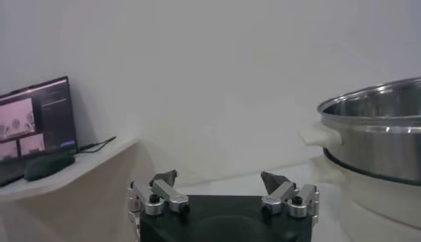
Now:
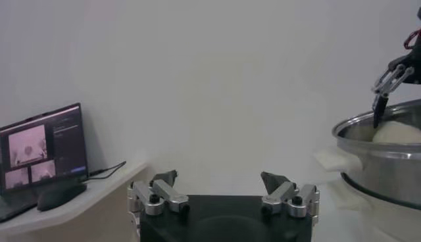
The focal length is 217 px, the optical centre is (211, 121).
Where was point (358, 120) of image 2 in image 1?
[344, 98]
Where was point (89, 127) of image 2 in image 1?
[78, 102]
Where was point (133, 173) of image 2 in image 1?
[123, 147]
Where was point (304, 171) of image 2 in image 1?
[292, 150]
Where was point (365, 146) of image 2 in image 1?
[346, 121]
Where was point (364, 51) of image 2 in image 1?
[358, 30]
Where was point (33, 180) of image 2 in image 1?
[22, 153]
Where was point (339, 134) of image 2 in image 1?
[324, 111]
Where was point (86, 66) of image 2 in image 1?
[73, 38]
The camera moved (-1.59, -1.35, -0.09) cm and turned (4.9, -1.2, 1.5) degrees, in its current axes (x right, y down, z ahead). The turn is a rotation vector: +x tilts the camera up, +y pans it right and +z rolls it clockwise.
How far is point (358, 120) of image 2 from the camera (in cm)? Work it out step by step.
Match in image 1: (344, 98)
Lens distortion: small
Corrected for the turn = (344, 98) rotated by (-4.9, 1.2, -1.5) degrees = (349, 113)
Parallax in x = 349 − 358 = -9 px, too small to triangulate
Depth ≈ 43.7 cm
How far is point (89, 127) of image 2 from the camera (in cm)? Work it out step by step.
Match in image 1: (78, 102)
Lens distortion: small
Corrected for the turn = (78, 102) rotated by (-4.9, 1.2, -1.5) degrees = (84, 124)
Parallax in x = 84 − 89 = -5 px, too small to triangulate
Depth ≈ 77.0 cm
